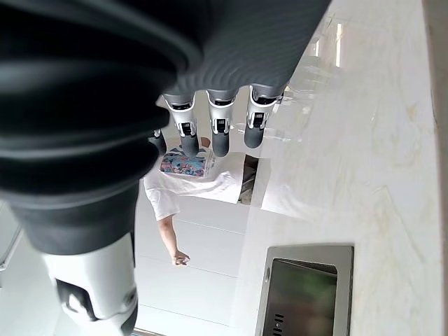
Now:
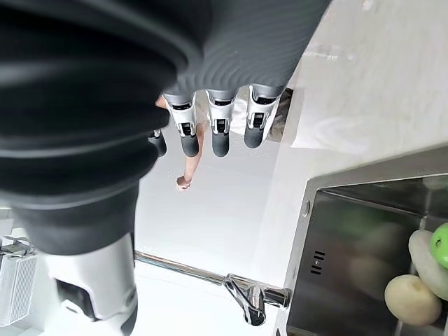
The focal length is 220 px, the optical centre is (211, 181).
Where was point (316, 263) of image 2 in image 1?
[276, 326]
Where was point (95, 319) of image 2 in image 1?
on the gripper
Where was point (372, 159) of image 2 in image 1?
[302, 238]
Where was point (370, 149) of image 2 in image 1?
[301, 230]
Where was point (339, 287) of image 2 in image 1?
out of view
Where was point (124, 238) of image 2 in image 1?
on the gripper
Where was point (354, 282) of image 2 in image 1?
out of view
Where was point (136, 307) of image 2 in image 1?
on the gripper
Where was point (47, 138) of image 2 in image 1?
on the gripper
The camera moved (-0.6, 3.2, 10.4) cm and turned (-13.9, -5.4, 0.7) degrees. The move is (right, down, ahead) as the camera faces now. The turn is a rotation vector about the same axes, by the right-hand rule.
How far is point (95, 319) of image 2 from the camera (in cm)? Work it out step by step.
Match in image 1: it moves with the camera, so can't triangulate
Depth by eye ≈ 7.3 cm
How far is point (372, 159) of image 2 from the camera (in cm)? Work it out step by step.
Match in image 1: (302, 238)
Lens distortion: small
Without the rotation = (302, 238) rotated by (13.9, 5.4, -0.7) degrees = (324, 183)
Disparity in x = 324 - 372 = -48 px
Pixels from centre = 324 - 211 = 113 px
Depth = (focal length · move right - pixels from centre · move ahead) / disparity = (220 · (-0.6) - 113 · 10.4) / (-48) = (-132 - 1175.2) / (-48) = -1307.2 / (-48) = 27.2 cm
